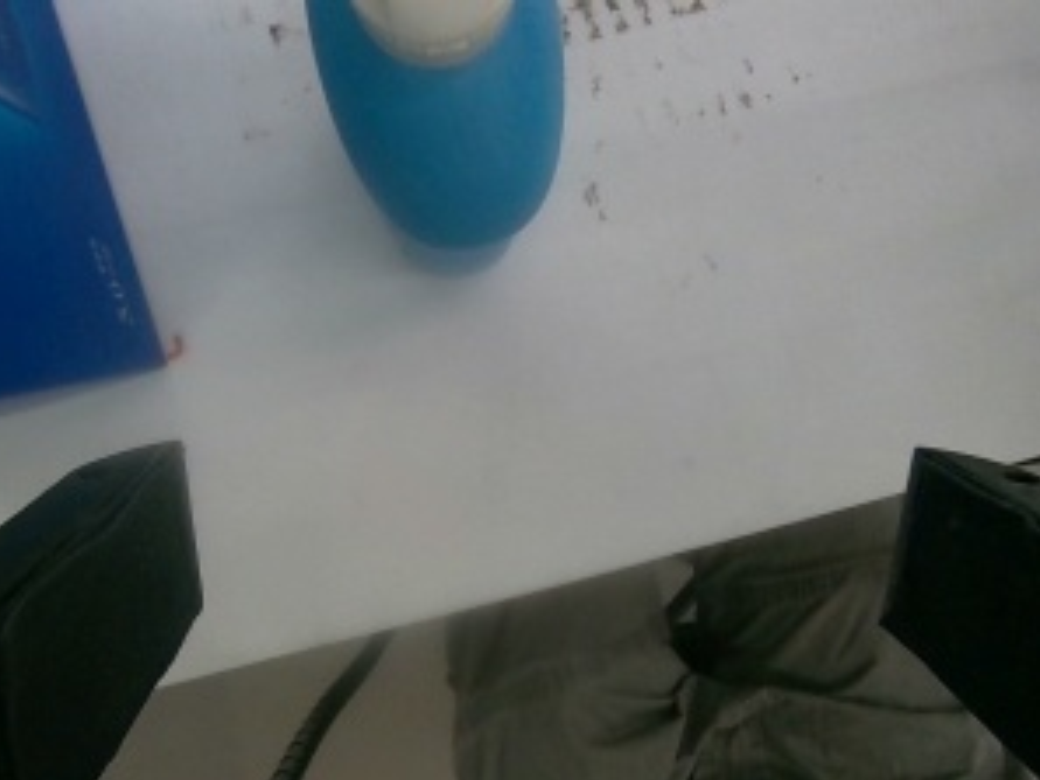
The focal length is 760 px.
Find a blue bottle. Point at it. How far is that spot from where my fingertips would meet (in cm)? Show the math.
Where the fingertips would meet: at (527, 470), depth ≈ 11.4 cm
Blue bottle: at (439, 68), depth ≈ 14.1 cm
Ahead = object depth - fingertip depth = 14.1 - 11.4 = 2.7 cm
Right of the fingertips ≈ -1.4 cm
Down from the fingertips ≈ -7.3 cm
Total distance = √(ahead² + right² + down²) = √(2.7² + (-1.4)² + (-7.3)²) = 7.9 cm
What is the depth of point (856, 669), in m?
0.454
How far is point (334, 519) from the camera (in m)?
0.339
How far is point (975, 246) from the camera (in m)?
0.328
